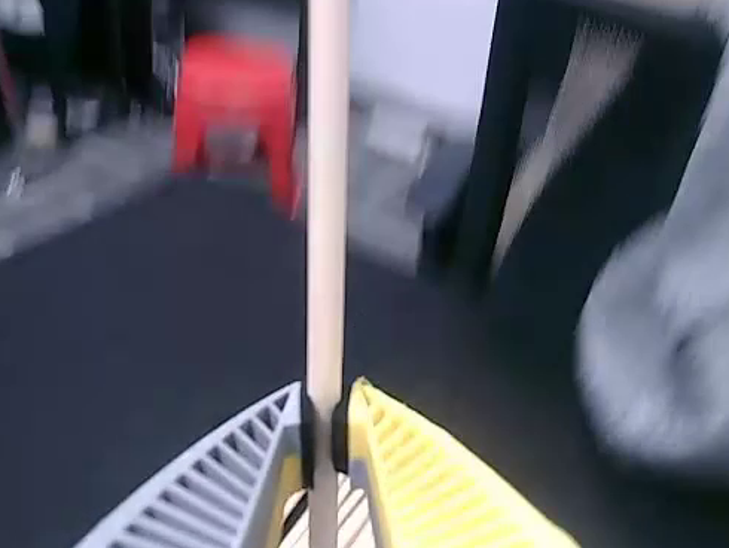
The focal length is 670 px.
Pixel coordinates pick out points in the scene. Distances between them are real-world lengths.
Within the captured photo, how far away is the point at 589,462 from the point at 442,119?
170.4 centimetres

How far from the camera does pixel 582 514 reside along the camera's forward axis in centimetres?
38.1

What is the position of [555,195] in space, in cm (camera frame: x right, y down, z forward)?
(14.8, -6.1, 52.9)

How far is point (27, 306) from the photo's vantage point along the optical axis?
1.418 ft

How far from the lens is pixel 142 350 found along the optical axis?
0.42 meters

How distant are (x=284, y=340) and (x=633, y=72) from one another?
0.906 feet

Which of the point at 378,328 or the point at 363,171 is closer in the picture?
the point at 378,328

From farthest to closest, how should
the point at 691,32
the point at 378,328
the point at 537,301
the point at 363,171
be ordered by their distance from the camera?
the point at 363,171
the point at 537,301
the point at 378,328
the point at 691,32

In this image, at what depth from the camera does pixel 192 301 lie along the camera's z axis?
45.9cm

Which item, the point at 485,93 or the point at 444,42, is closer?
the point at 485,93

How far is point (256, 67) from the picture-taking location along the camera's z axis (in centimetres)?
149.2

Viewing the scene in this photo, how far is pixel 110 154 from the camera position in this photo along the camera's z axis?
1767 millimetres

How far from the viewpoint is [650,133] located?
43.8 centimetres

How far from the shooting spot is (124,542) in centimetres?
8.4

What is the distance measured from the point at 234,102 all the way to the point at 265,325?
1.13 metres

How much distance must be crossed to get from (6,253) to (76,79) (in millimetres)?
1451

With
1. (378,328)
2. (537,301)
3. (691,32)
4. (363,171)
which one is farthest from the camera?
(363,171)

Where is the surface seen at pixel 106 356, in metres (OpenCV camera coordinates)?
(-0.158, 0.051, 0.410)

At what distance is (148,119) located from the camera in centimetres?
192.2

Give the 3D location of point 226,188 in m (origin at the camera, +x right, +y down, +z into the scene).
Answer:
(-0.116, -0.072, 0.569)

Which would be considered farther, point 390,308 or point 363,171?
point 363,171

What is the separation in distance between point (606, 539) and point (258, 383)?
21.6 cm

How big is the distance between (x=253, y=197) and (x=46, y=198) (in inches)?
47.92
